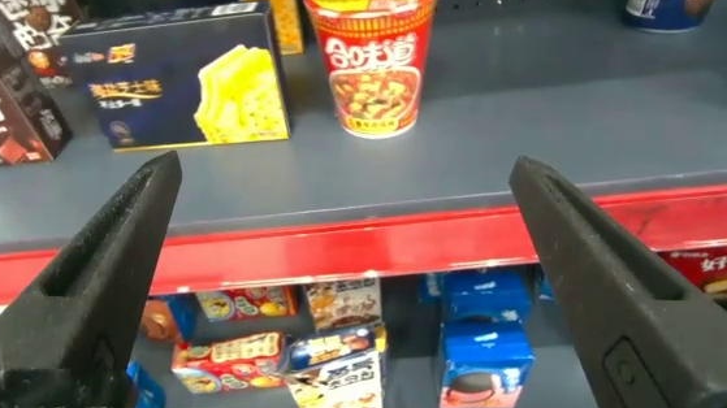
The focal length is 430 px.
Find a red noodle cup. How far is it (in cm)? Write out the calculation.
Pixel: (371, 4)
Edge pixels: (319, 39), (424, 59)
Span in the image = √((424 - 319)² + (59 - 39)²) = 107 px
Real span ≈ 7.3 cm
Distance from the camera = focal length × real span / span in the image = 430 × 7.3 / 107 = 29.3 cm
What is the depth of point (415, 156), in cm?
31.3
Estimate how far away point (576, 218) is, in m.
0.095
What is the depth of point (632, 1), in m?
0.411
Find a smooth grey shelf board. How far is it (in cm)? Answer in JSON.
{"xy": [565, 89], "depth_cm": 35.7}
